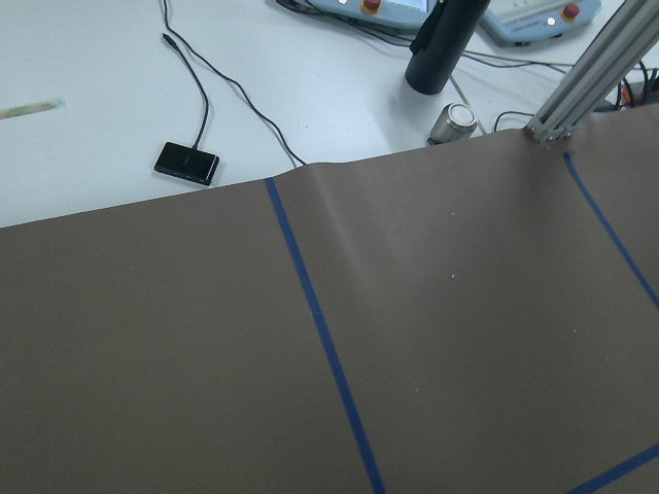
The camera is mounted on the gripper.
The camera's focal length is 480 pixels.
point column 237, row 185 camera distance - 51.6cm
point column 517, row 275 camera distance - 53.7cm
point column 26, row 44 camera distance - 67.3cm
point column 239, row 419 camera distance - 41.2cm
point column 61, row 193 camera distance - 57.9cm
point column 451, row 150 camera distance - 60.2cm
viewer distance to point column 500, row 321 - 50.7cm
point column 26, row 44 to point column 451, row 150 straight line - 61.1cm
